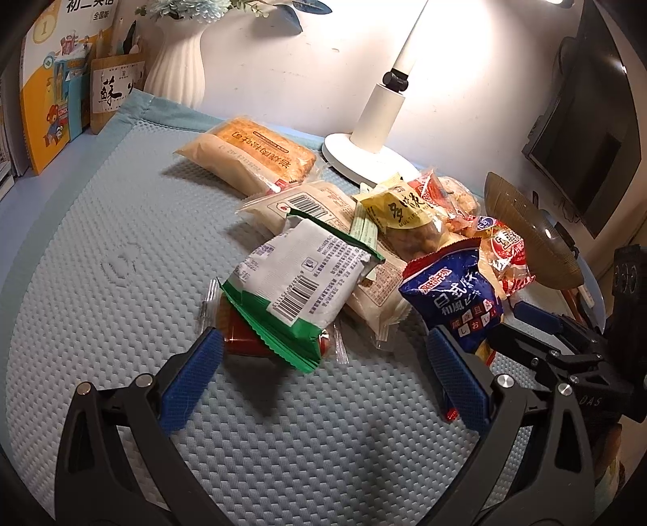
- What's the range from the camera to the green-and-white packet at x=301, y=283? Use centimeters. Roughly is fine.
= 11
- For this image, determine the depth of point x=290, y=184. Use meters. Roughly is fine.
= 0.20
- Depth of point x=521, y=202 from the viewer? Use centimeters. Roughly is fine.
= 39
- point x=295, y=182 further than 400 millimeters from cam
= Nope.
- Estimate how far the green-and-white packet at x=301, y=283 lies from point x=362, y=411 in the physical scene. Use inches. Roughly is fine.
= 3
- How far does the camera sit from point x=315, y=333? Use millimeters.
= 101
